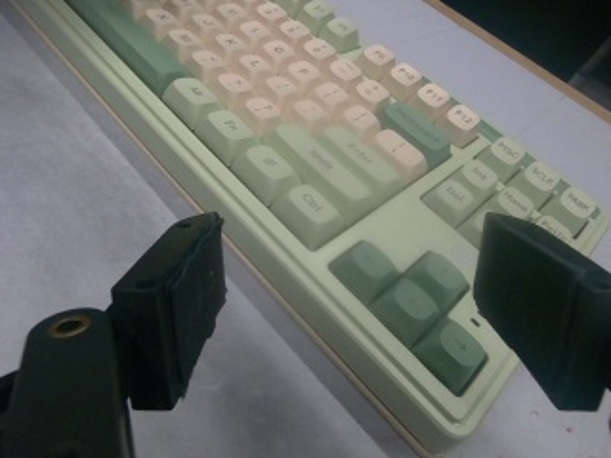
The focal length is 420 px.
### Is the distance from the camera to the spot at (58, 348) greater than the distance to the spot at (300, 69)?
no

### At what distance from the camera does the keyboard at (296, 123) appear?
Roughly 18.0 cm.

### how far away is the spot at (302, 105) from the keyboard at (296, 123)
It's about 0.9 cm.

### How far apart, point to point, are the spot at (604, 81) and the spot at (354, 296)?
Roughly 164.2 cm in a straight line.

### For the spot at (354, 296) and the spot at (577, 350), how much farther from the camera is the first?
by 6.8 cm

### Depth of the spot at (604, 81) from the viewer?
I'd say 134.6 cm.

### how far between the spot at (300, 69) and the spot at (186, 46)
The distance is about 5.3 cm.

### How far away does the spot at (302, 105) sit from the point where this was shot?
The camera is 18.2 cm from the spot at (302, 105).

